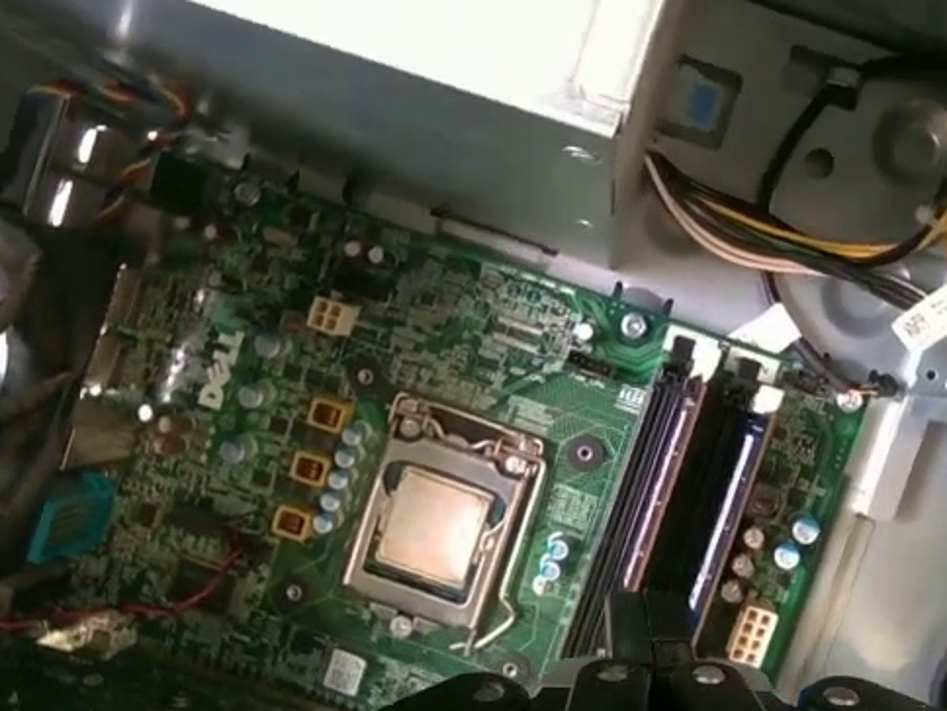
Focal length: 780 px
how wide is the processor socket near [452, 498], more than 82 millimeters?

No

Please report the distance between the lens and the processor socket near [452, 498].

About 245 millimeters

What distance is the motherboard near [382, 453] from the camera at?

About 248 millimeters

